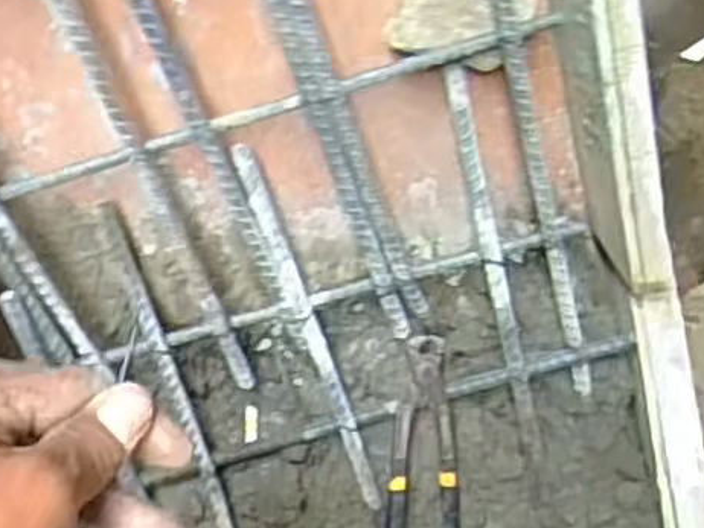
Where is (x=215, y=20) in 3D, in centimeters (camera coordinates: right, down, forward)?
(-9.2, -16.4, 64.2)

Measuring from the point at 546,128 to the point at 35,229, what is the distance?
38.9 cm

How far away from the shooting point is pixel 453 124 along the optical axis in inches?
27.21

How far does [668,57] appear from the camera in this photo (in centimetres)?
78.7

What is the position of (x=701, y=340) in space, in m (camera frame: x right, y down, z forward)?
(0.271, 0.059, 0.765)

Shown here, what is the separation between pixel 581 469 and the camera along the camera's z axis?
78.7 cm

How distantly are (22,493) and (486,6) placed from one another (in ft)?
1.534

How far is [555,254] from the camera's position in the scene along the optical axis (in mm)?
726

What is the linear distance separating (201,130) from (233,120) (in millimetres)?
22

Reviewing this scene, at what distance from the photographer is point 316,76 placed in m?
0.618

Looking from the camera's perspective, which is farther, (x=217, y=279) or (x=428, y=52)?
(x=217, y=279)

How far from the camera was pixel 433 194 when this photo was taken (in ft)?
2.438

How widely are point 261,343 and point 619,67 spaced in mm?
354

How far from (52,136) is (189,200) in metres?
0.109

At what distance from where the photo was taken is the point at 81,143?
67.5 centimetres

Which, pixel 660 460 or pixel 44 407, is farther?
pixel 660 460

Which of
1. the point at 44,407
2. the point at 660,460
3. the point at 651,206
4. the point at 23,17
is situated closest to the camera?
the point at 44,407

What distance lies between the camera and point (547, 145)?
2.401 ft

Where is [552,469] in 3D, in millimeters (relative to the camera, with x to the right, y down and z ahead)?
(160, 165, 786)

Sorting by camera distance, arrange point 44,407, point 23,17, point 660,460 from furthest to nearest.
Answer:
1. point 660,460
2. point 23,17
3. point 44,407

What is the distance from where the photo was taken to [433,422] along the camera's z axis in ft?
2.489

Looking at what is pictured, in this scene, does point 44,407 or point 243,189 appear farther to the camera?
point 243,189

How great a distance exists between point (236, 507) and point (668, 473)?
1.111 feet
